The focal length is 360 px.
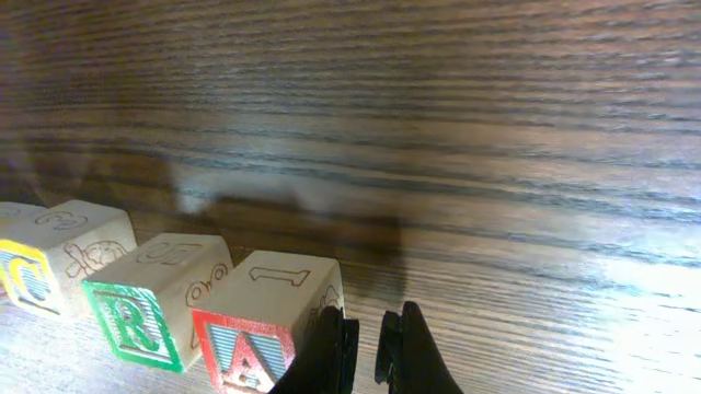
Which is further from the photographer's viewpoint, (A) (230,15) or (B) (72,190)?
(B) (72,190)

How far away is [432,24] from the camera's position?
0.249 feet

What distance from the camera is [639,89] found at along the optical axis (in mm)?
68

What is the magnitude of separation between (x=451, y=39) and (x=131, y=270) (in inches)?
4.15

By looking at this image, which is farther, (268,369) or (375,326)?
(375,326)

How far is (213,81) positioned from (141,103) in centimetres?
3.0

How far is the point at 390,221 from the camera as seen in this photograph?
0.317 ft

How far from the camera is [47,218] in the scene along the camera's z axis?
0.411ft

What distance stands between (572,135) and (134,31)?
4.66 inches

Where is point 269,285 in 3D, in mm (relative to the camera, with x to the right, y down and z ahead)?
(-21, 25, 98)

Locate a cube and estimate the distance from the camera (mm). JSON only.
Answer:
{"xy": [274, 312], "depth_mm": 87}

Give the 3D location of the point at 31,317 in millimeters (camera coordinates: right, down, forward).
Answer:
(-176, 68, 197)

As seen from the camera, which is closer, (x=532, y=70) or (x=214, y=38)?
(x=532, y=70)

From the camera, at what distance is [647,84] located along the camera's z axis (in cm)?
6.7

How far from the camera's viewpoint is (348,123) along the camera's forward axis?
90mm

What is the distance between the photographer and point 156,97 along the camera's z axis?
0.356 feet

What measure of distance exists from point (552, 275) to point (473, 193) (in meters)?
0.03

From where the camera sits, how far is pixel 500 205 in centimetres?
8.5
